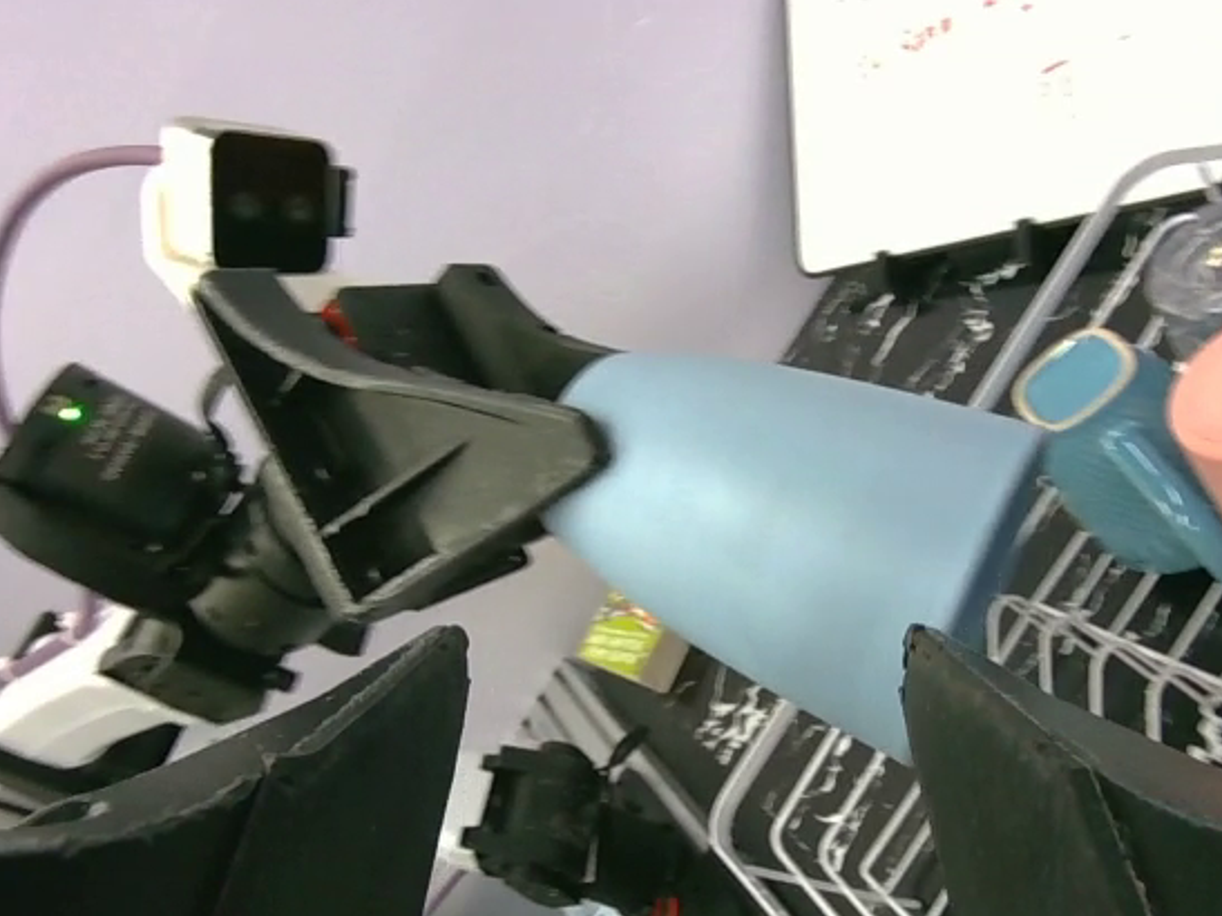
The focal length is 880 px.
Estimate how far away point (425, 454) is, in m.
0.21
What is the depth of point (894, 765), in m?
0.51
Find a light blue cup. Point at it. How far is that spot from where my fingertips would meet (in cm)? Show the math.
Where the fingertips would meet: at (677, 646), depth ≈ 14.9 cm
Light blue cup: at (1093, 389), depth ≈ 36.4 cm
Forward = object depth − fingertip depth = 36.4 − 14.9 = 21.5 cm
Right of the fingertips ≈ 17.2 cm
Down from the fingertips ≈ -7.9 cm
Distance = √(forward² + right² + down²) = √(21.5² + 17.2² + (-7.9)²) = 28.6 cm
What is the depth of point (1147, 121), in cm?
52.8
